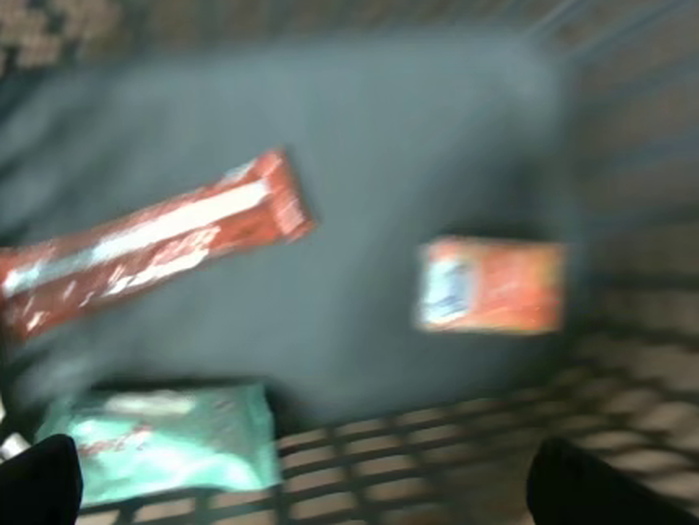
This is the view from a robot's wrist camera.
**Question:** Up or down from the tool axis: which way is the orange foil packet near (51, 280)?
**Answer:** Down

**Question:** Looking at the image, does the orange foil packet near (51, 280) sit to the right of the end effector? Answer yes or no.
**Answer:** No

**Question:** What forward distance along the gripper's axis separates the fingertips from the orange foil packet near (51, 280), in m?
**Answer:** About 0.191 m

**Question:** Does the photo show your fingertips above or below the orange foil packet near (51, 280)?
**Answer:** Below

